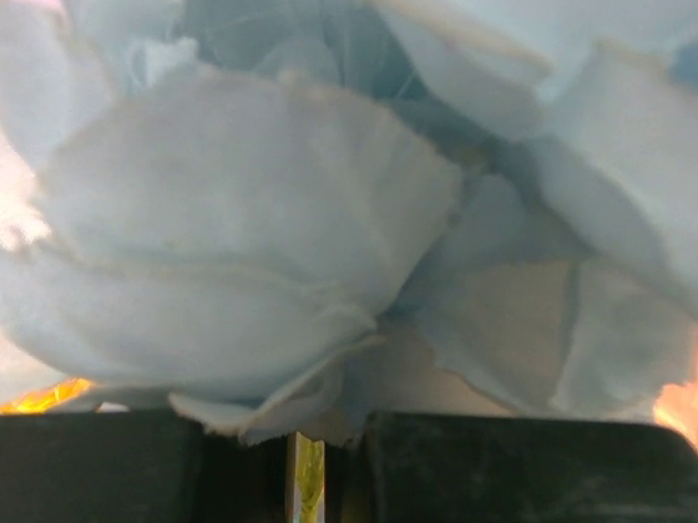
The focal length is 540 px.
The spot at pixel (x=26, y=424) lies at roughly 3.4 centimetres from the camera.
The distance between the camera and the spot at pixel (x=448, y=328) comes out to 7.8 centimetres.
The spot at pixel (x=526, y=316) and the spot at pixel (x=448, y=328) are 1.1 centimetres apart.
The distance between the lens and the spot at pixel (x=145, y=450) is 3.2 centimetres.
In the real scene, the spot at pixel (x=693, y=221) and the spot at pixel (x=640, y=29) are separated by 2.3 centimetres, point to point.
